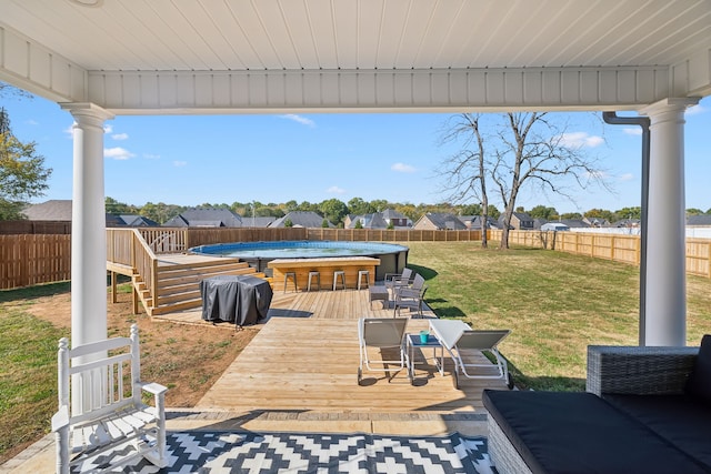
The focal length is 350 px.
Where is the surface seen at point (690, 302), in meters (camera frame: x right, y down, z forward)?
(8.35, 1.63, 8.62)

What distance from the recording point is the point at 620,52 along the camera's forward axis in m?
2.54

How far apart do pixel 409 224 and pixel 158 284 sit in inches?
1974

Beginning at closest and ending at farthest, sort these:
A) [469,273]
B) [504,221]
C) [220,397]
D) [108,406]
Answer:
1. [108,406]
2. [220,397]
3. [469,273]
4. [504,221]

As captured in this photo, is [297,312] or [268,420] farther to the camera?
[297,312]

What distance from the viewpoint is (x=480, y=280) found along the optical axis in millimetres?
12859

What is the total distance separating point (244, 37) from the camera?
2.32 m

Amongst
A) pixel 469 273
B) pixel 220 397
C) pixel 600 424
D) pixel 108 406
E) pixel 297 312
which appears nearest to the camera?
pixel 600 424

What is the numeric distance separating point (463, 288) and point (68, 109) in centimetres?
1090

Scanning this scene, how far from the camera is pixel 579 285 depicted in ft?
37.9

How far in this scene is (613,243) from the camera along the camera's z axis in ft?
49.1

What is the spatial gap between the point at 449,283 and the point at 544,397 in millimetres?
10076

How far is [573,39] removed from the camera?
2348 millimetres

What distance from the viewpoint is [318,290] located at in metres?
9.76

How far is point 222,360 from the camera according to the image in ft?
17.0

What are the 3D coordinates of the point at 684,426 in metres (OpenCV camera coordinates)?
(1.81, 1.04, 1.90)

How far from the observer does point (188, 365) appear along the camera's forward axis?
4.99 meters

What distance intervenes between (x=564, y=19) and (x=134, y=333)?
3.64 metres

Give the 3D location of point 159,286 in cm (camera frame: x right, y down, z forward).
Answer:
(-456, 116, 805)

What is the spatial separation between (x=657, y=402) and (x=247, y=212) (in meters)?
62.1

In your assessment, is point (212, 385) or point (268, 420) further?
point (212, 385)

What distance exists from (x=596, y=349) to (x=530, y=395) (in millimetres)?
585

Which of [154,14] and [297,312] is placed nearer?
[154,14]
